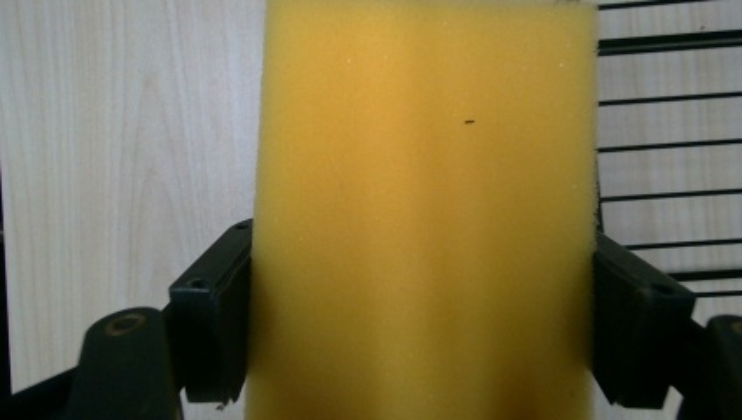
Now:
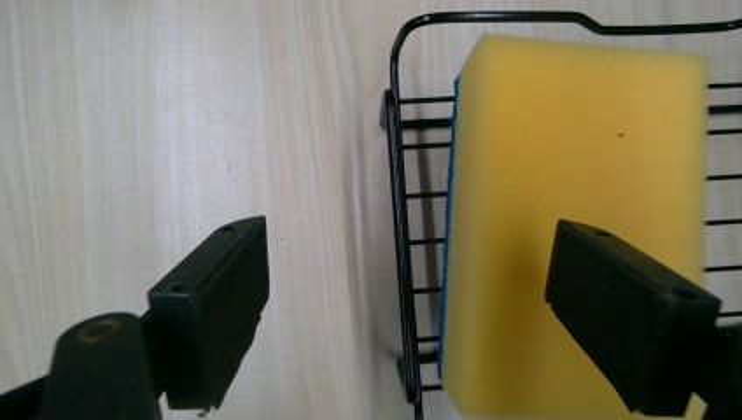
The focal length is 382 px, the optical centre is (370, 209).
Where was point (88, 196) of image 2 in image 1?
[236, 120]
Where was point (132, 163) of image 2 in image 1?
hidden
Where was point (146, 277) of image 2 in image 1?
hidden
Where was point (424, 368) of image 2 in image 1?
hidden
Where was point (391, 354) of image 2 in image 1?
hidden
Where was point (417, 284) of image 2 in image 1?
hidden
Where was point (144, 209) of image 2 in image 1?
hidden
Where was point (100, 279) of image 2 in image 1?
[249, 200]
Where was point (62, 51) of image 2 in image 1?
out of view
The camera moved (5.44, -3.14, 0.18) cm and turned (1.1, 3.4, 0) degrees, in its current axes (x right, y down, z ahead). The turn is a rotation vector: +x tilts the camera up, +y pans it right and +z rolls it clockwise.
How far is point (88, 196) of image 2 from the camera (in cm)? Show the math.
In image 1: (236, 120)
Lens distortion: small
Corrected for the turn = (236, 120) rotated by (-1.1, -3.4, 0) degrees = (211, 126)
Parallax in x = 211 - 88 = 123 px
Pixels from centre = 211 - 370 = -159 px
Depth = (focal length · move right - pixels from centre · move ahead) / parallax = (382 · 5.44 - (-159) · 0.18) / 123 = (2078.08 - (-28.62)) / 123 = 2106.7 / 123 = 17.1 cm
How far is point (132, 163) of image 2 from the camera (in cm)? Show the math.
In image 1: hidden, so can't triangulate
Depth by eye ≈ 16.9 cm
